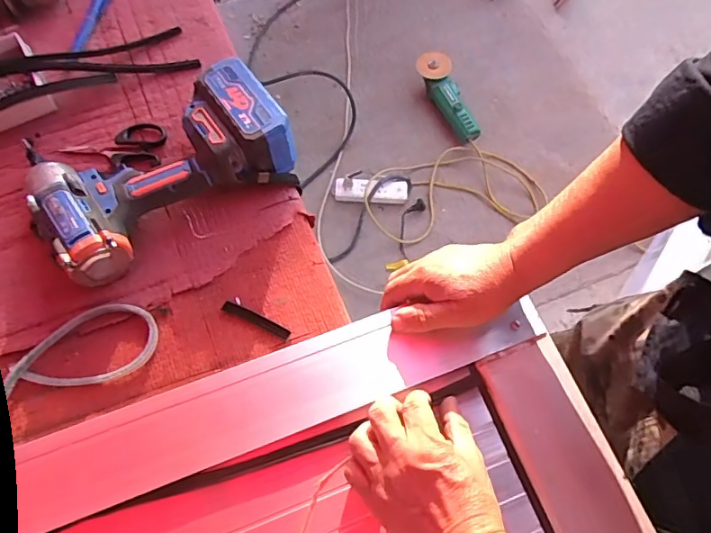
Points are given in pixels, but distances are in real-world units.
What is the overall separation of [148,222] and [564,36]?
156.6 cm

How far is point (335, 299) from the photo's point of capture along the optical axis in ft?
1.66

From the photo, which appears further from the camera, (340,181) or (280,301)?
(340,181)

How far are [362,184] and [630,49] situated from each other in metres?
1.00

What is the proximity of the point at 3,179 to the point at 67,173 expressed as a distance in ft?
0.37

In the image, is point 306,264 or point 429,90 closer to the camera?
point 306,264

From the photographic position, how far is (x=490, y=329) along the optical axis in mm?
465

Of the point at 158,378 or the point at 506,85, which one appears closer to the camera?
the point at 158,378

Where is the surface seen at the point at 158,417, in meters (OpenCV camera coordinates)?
(-0.164, 0.126, 0.426)

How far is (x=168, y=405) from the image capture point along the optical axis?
0.43 metres

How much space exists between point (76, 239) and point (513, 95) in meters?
1.37

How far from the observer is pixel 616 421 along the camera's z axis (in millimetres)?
582

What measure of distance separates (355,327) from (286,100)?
1156mm

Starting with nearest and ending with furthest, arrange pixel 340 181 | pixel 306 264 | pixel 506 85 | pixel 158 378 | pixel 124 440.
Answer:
pixel 124 440 < pixel 158 378 < pixel 306 264 < pixel 340 181 < pixel 506 85

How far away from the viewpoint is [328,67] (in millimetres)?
1548

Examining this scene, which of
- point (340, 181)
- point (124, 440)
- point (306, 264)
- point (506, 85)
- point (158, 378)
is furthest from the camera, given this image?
point (506, 85)

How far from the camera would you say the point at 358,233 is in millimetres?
1309

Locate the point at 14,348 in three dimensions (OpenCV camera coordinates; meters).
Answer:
(-0.314, 0.076, 0.472)

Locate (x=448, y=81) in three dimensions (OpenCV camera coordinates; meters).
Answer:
(0.265, -0.526, 1.457)

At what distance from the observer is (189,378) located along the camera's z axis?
46.8 cm

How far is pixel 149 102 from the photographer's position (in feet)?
1.93

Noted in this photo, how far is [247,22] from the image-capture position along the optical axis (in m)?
1.63

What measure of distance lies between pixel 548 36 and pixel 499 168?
1.805 feet
